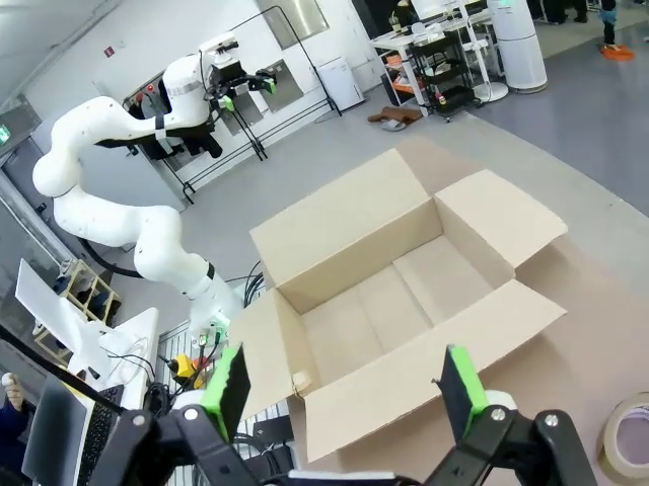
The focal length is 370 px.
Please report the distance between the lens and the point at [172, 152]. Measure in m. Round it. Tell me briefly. Depth: 3.70 metres.
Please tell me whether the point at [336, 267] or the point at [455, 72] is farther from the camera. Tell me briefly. the point at [455, 72]
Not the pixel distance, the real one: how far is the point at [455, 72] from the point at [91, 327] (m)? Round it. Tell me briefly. Looks like 3.01 metres.
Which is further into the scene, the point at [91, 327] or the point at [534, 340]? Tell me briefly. Probably the point at [91, 327].
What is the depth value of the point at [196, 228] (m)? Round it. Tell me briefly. Approximately 3.53 metres.
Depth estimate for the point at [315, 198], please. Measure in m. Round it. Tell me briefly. 0.69 metres, roughly.
